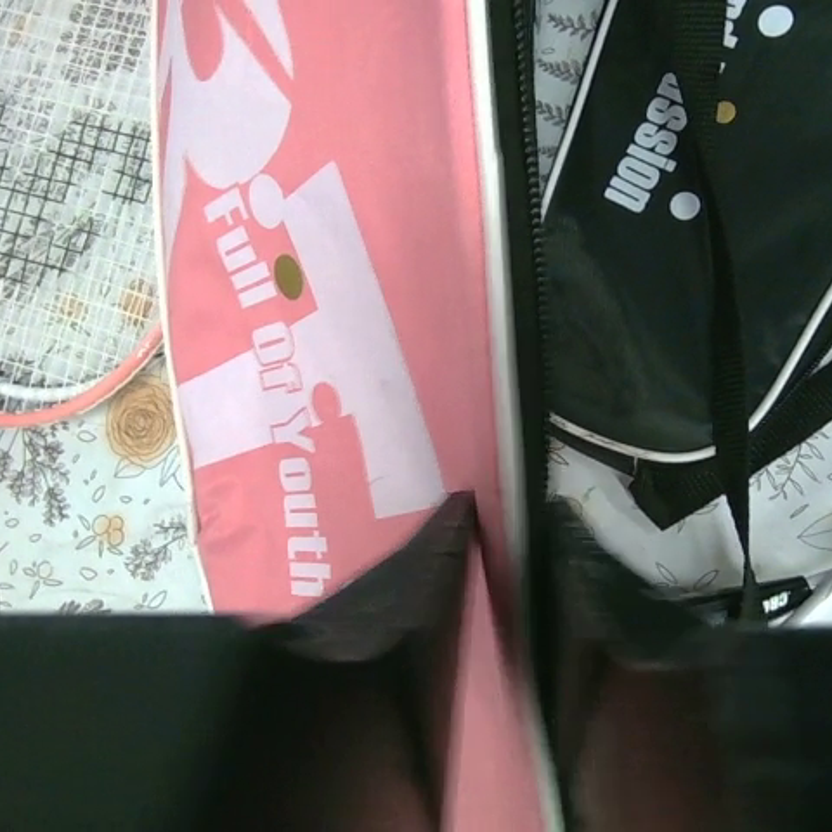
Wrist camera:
Question: The pink-rimmed racket at x=56, y=212 is on the left or the right of the end effector?
[A] right
[B] left
Answer: B

Question: How far do the arm's fingertips sit from the pink cover at x=326, y=247?
[A] 4 cm
[B] 8 cm
Answer: B

Question: How far forward along the tool axis does the pink-rimmed racket at x=56, y=212 sit relative to the gripper's fingertips?
[A] 9 cm
[B] 20 cm
Answer: B

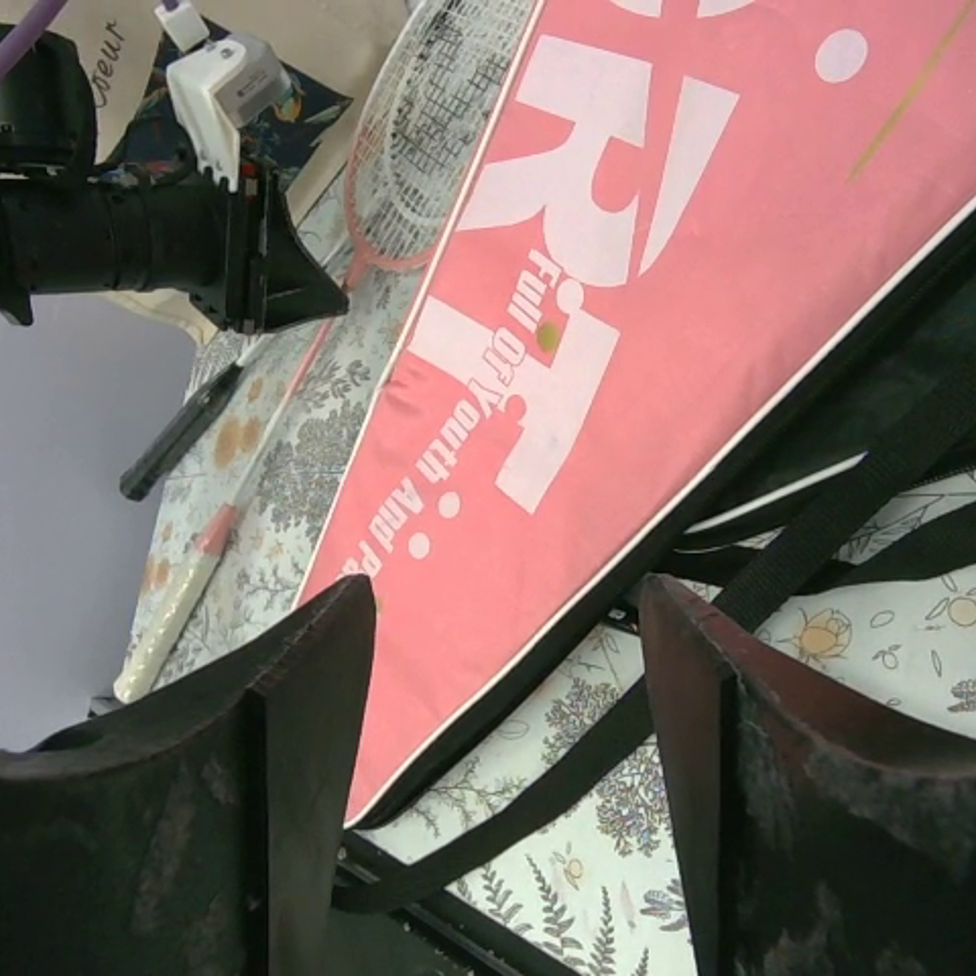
Question: The pink cover at x=708, y=177 is on the left or the right of the end effector?
[A] left
[B] right
Answer: B

Question: How far forward along the tool axis does the pink cover at x=708, y=177 sit relative to the gripper's fingertips?
[A] 18 cm
[B] 36 cm
[C] 9 cm
[D] 71 cm
Answer: A

